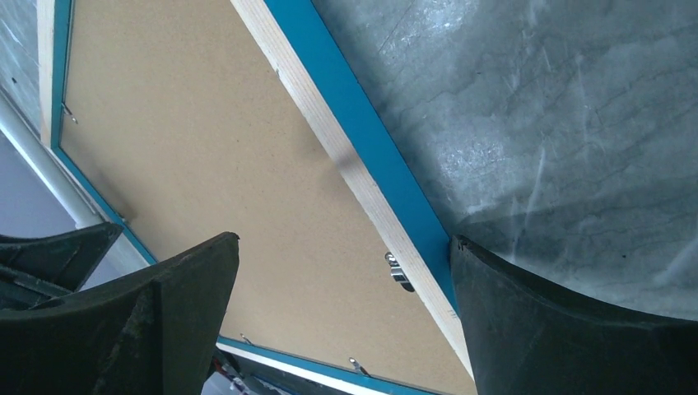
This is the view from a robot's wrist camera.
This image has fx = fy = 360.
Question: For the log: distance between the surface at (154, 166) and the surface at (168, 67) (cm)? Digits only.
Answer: 12.2

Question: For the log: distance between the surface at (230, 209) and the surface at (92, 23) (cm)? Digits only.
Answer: 14.2

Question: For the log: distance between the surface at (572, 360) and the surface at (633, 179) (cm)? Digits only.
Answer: 6.5

